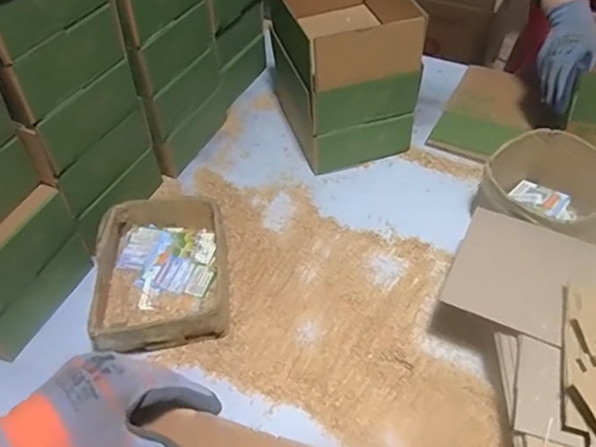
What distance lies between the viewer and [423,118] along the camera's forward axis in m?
1.177

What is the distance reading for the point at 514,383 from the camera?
65.9 cm

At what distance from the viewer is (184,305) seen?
2.651 feet

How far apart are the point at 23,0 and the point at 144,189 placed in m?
0.392

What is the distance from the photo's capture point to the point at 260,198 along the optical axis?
39.55 inches

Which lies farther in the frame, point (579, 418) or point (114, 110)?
point (114, 110)

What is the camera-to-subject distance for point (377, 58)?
2.947 feet

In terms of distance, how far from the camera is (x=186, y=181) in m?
1.054

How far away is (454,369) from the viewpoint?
0.765 metres

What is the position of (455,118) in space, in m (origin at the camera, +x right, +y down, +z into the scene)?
(0.308, -0.205, 1.105)

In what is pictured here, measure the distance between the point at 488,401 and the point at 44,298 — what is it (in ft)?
2.098

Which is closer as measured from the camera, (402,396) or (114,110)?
(402,396)

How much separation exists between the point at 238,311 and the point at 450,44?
4.354ft

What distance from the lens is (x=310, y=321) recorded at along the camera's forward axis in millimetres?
828

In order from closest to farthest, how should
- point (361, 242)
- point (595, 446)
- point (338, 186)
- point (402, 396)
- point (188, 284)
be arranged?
point (595, 446) → point (402, 396) → point (188, 284) → point (361, 242) → point (338, 186)

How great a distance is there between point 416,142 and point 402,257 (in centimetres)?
28.3

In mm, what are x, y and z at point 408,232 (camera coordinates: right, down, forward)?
(182, 14, 938)

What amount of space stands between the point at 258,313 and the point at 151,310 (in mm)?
155

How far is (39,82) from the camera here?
735mm

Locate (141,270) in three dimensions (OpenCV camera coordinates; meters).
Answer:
(-0.238, 0.072, 0.865)

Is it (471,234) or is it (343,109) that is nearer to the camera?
(471,234)

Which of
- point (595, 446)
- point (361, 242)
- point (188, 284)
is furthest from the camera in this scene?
point (361, 242)

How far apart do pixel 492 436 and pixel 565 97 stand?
564 mm
